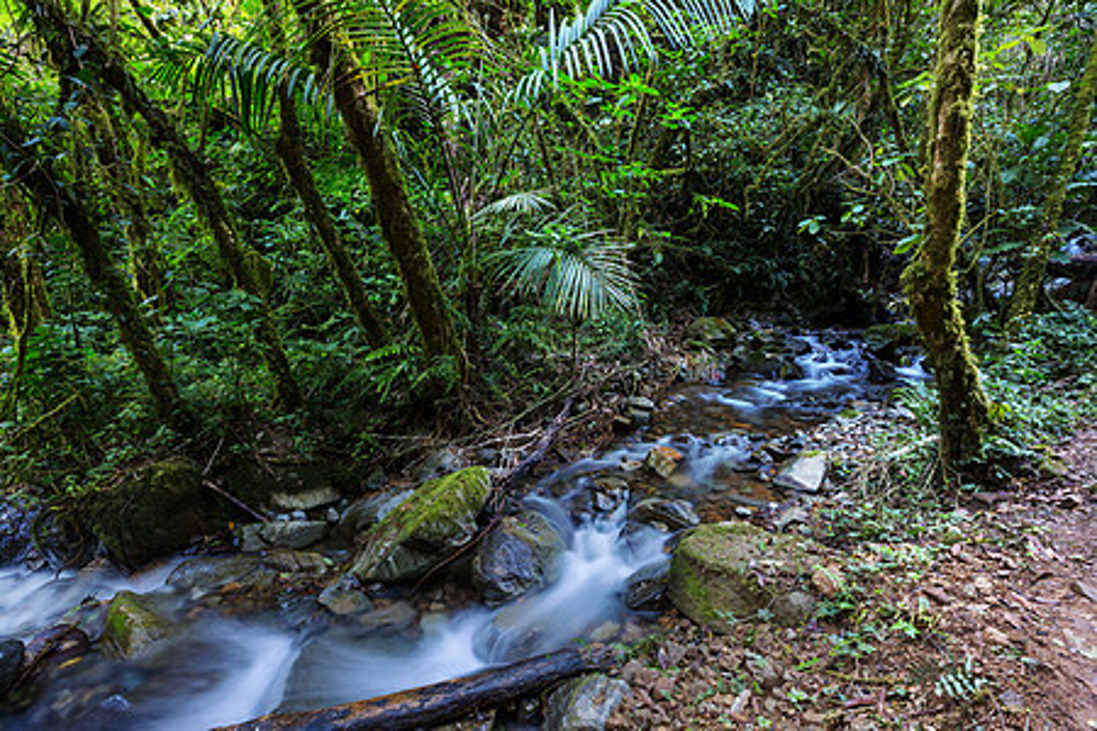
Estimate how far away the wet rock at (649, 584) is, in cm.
294.3
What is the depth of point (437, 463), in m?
4.180
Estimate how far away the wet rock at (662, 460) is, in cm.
431.2
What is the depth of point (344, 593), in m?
3.104
